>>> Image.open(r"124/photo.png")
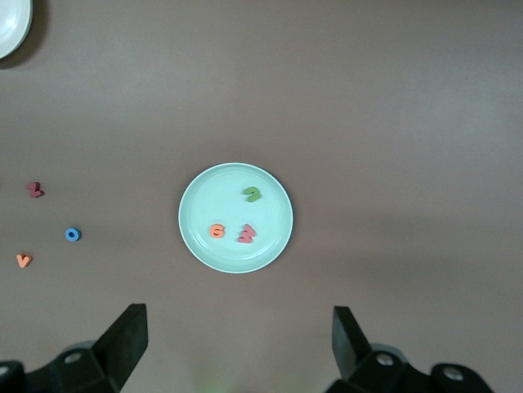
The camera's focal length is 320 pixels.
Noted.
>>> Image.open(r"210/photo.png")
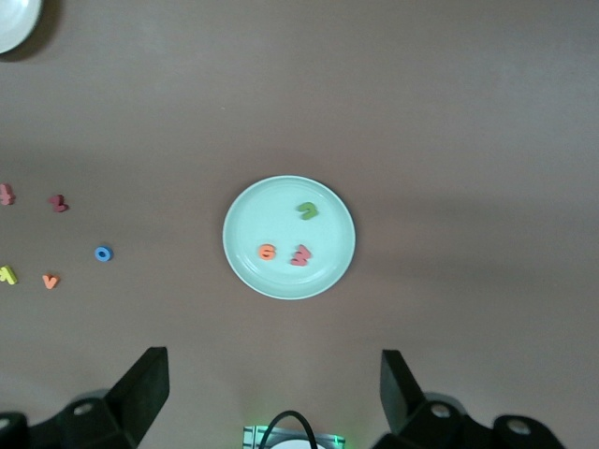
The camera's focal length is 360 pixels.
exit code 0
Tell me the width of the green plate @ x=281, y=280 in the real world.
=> about 20.0 cm
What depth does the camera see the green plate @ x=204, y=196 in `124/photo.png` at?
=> about 56.1 cm
